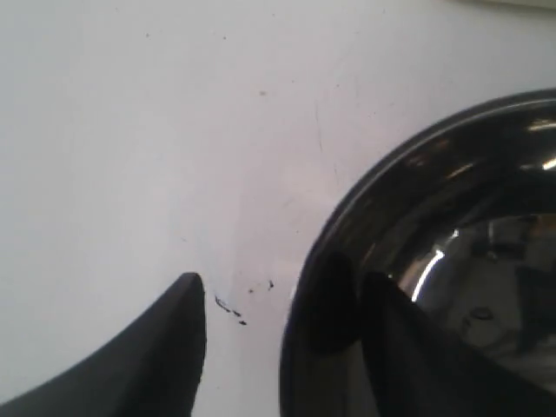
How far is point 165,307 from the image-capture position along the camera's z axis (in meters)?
0.095

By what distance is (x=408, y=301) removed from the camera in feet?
0.321

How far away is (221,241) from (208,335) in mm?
32

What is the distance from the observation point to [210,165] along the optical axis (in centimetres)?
15.4

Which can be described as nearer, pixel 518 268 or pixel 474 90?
pixel 518 268

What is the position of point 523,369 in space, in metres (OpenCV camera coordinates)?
(0.066, 0.048, 0.115)

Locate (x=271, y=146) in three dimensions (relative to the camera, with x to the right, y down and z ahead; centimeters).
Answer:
(-0.2, -1.5, 15.4)

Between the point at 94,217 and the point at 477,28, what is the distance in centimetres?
15.3

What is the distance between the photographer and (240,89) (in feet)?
0.513

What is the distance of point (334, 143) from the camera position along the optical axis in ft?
0.502

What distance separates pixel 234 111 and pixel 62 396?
0.110 m

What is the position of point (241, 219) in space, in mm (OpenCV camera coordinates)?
(-13, 11, 152)

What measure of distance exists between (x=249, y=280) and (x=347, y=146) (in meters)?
0.059

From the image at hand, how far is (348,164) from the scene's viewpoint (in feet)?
0.500

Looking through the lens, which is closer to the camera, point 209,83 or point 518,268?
point 518,268

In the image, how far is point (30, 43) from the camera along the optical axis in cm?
16.1

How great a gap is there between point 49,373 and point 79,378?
0.097 metres

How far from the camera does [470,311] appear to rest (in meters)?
0.119

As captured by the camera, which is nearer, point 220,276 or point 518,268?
point 518,268

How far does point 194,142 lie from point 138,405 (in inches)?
4.01

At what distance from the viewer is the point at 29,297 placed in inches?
5.94
